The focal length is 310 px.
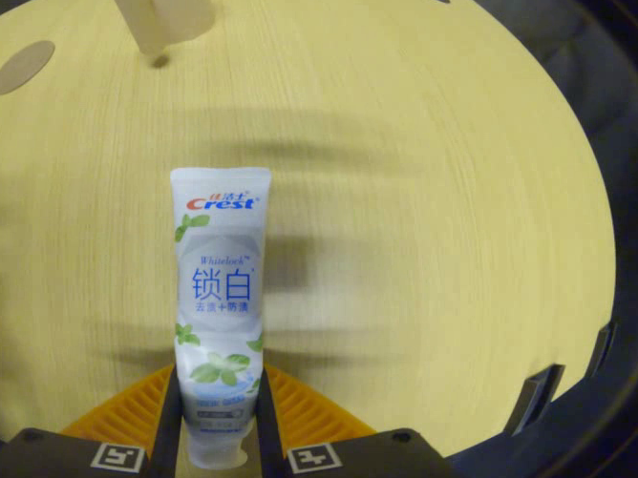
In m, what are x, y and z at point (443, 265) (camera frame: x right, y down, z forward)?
(0.077, 0.016, 0.180)

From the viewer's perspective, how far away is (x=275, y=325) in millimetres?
153

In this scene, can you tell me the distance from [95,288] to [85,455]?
0.120 m

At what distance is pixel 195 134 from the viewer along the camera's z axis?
0.164 metres

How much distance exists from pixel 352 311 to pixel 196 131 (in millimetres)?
144

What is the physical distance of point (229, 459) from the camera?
0.343 feet

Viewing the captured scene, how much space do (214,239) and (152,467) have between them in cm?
8.5

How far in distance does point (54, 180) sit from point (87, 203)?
3.4 cm

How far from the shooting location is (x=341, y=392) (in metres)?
0.156

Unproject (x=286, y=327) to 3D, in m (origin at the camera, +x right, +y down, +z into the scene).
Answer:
(-0.015, 0.051, 0.154)

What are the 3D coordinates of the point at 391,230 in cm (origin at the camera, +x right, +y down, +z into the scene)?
(4.1, -0.6, 17.5)

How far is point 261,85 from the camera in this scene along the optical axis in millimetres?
180

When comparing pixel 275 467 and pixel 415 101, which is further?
pixel 415 101

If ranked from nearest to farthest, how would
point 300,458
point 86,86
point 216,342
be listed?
point 300,458 → point 216,342 → point 86,86

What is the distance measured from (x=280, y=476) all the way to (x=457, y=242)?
0.169m

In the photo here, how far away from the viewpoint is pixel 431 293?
6.90 inches

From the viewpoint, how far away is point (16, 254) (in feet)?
0.415

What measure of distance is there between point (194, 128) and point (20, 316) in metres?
0.174

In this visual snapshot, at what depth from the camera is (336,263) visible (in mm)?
165

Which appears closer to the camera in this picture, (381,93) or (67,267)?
(67,267)

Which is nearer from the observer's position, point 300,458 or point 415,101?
point 300,458

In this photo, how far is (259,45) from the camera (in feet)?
0.623

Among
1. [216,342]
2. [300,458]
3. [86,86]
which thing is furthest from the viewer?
[86,86]
